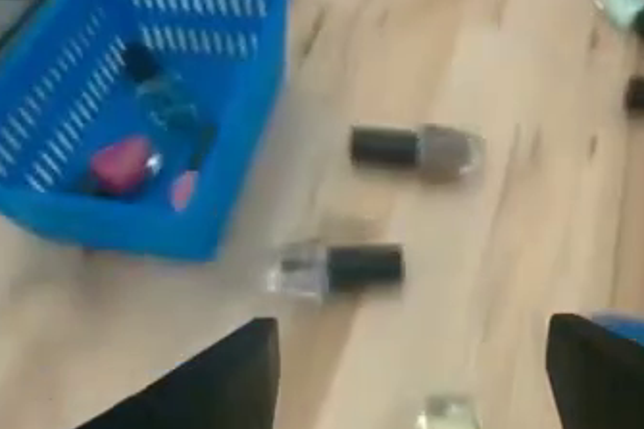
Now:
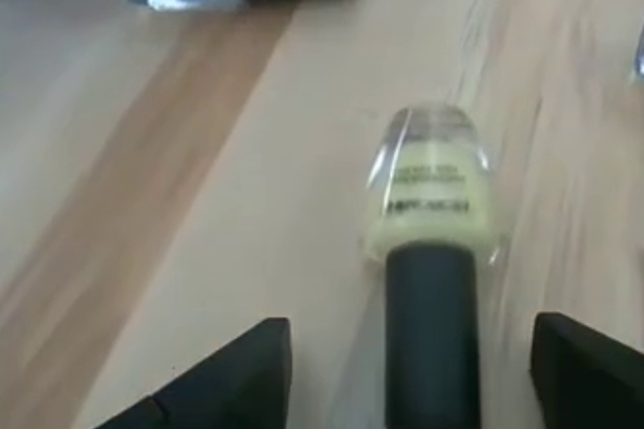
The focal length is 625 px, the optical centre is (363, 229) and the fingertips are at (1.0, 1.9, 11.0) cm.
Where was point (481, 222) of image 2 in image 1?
out of view
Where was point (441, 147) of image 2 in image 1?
[458, 420]
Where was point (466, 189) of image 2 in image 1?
out of view
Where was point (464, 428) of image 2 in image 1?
out of view
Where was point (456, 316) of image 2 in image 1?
out of view
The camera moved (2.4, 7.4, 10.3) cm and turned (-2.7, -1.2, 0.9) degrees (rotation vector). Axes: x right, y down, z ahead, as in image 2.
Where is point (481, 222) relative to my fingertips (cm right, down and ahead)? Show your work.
Same point in image 1: out of view, so can't triangulate
Depth by eye ≈ 11.7 cm
Right of the camera = (x − centre x) × depth / focal length = (481 − 363) × 11.7 / 625 = 2.2 cm
Down from the camera = (y − centre y) × depth / focal length = (222 − 229) × 11.7 / 625 = -0.1 cm
Offset = (right, down, depth) − fingertips = (2.2, -0.1, 11.7) − (1.0, 1.9, 11.0) = (1.2, -2.0, 0.7) cm
Would the fingertips close on that exact spot? maybe
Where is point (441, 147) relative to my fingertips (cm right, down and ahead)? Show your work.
Same point in image 1: (458, 420)
Lens distortion: small
Corrected for the turn = (458, 420) rotated by (2.7, 1.2, -0.9) degrees = (473, 387)
Parallax in y = 387 − 147 = 240 px
Pixels from centre = 387 − 229 = 158 px
Depth = (focal length × move down − pixels from centre × move ahead) / parallax = (625 × 7.4 − 158 × 10.3) / 240 = (4625 − 1627.4) / 240 = 2997.6 / 240 = 12.5 cm
Right of the camera = (x − centre x) × depth / focal length = (441 − 363) × 12.5 / 625 = 1.6 cm
Down from the camera = (y − centre y) × depth / focal length = (147 − 229) × 12.5 / 625 = -1.6 cm
Offset = (right, down, depth) − fingertips = (1.6, -1.6, 12.5) − (1.0, 1.9, 11.0) = (0.6, -3.5, 1.5) cm
Would the fingertips close on that exact spot? no
